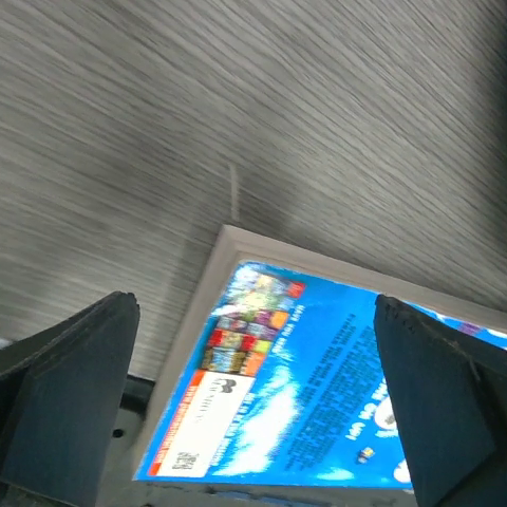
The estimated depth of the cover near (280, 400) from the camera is 196 millimeters.
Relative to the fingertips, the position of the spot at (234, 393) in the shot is lower.
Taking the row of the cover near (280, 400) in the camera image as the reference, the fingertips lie above it.
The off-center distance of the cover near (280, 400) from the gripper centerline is 11 millimeters to the right.
